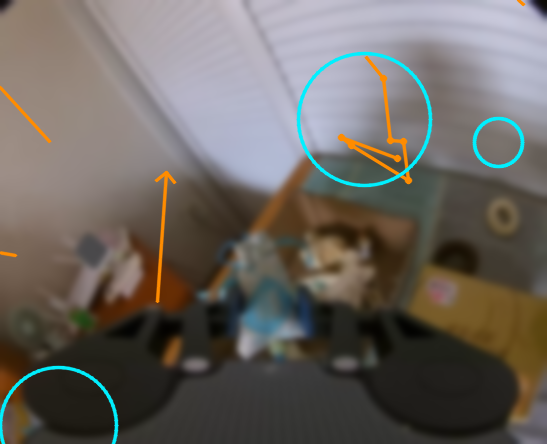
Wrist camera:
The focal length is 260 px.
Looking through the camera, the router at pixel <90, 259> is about 45.3 cm away.
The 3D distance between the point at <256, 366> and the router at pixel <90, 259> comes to 55.2 cm.
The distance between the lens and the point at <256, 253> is 14.5 cm.
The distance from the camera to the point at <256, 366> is 6.2 cm.
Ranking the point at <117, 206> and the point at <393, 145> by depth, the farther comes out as the point at <117, 206>.
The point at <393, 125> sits 28.7 cm from the camera.
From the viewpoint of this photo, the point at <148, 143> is 68.6 cm away.
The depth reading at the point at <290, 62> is 29.2 cm.
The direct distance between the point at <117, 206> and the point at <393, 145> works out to 73.1 cm.
